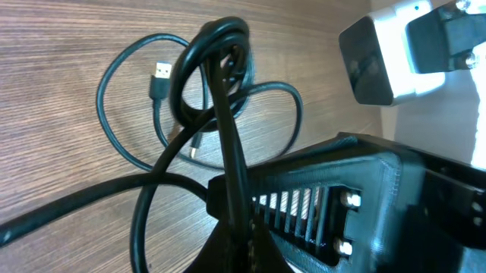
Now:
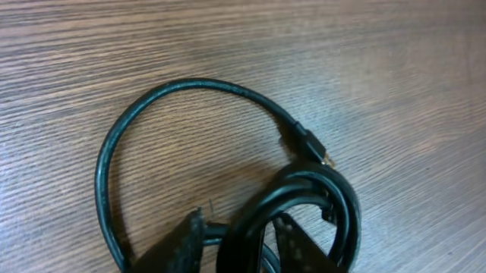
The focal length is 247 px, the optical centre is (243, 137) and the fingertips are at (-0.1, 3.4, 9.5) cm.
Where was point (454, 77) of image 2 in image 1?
[278, 78]
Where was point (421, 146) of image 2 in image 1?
[257, 115]
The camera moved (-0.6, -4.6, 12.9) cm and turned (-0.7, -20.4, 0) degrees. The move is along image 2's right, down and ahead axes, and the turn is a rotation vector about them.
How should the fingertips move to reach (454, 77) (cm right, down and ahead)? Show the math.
Same point in image 1: (278, 78)
Lens distortion: small
Corrected for the turn = (278, 78) rotated by (0.7, 20.4, 0) degrees = (377, 67)
Shift in x = 377 - 454 = -77 px
Pixels from centre = 377 - 243 = 134 px
Depth = (focal length * move right - pixels from centre * move ahead) / shift = (247 * (-0.6) - 134 * 12.9) / (-77) = (-148.2 - 1728.6) / (-77) = -1876.8 / (-77) = 24.4 cm
Right of the camera ~ 21.1 cm
Down from the camera ~ -6.0 cm
From the fingertips = (right, down, depth) - fingertips = (21.1, -6.0, 24.4) - (-0.1, 3.4, 9.5) = (21.2, -9.4, 14.9) cm
Is that point where the fingertips would close? no
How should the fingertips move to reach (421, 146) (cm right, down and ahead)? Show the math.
Same point in image 1: (257, 115)
Lens distortion: small
Corrected for the turn = (257, 115) rotated by (0.7, 20.4, 0) degrees = (351, 110)
Shift in x = 351 - 421 = -70 px
Pixels from centre = 351 - 243 = 108 px
Depth = (focal length * move right - pixels from centre * move ahead) / shift = (247 * (-0.6) - 108 * 12.9) / (-70) = (-148.2 - 1393.2) / (-70) = -1541.4 / (-70) = 22.0 cm
Right of the camera ~ 16.0 cm
Down from the camera ~ 0.9 cm
From the fingertips = (right, down, depth) - fingertips = (16.0, 0.9, 22.0) - (-0.1, 3.4, 9.5) = (16.1, -2.5, 12.5) cm
Is that point where the fingertips would close? no
